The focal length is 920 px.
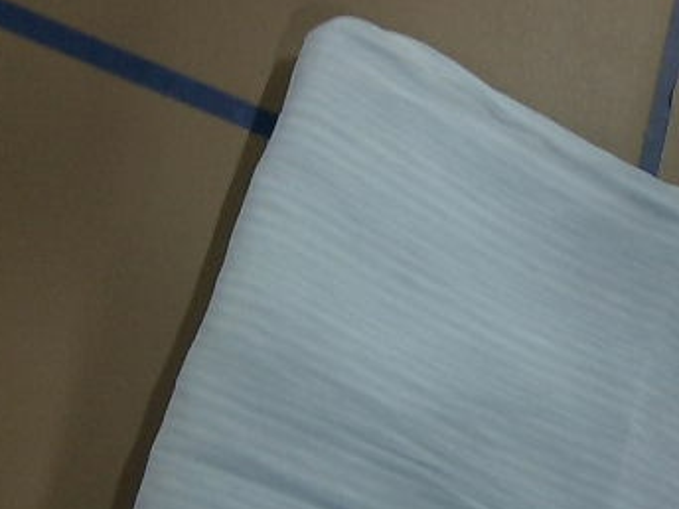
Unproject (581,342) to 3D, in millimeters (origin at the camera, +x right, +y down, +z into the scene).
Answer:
(96, 35, 357)

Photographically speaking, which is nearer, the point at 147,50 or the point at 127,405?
the point at 127,405

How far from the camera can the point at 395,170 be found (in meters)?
0.351

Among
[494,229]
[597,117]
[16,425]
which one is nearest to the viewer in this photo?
[16,425]

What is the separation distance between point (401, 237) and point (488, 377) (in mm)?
63

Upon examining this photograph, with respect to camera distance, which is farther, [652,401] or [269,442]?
[652,401]

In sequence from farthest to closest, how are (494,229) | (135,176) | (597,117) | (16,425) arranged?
1. (597,117)
2. (494,229)
3. (135,176)
4. (16,425)

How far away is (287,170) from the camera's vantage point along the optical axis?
1.106ft

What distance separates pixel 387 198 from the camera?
0.347 meters

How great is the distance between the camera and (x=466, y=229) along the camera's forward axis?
13.90 inches

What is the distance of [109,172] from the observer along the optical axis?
1.073 feet

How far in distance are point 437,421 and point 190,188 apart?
0.402 feet

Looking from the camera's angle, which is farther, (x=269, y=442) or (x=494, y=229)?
(x=494, y=229)

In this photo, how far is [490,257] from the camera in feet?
1.160

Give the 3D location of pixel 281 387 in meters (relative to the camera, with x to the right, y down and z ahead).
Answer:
(-0.020, 0.046, 0.323)

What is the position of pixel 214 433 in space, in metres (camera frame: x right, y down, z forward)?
(-0.042, 0.060, 0.316)

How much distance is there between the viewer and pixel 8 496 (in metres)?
0.300

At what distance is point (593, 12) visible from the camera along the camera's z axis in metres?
0.388

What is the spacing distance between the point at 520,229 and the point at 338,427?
0.106 m

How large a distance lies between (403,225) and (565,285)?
0.233ft

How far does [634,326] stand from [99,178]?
0.212 m

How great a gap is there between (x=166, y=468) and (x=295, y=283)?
0.076 m

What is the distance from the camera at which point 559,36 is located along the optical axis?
0.382 m
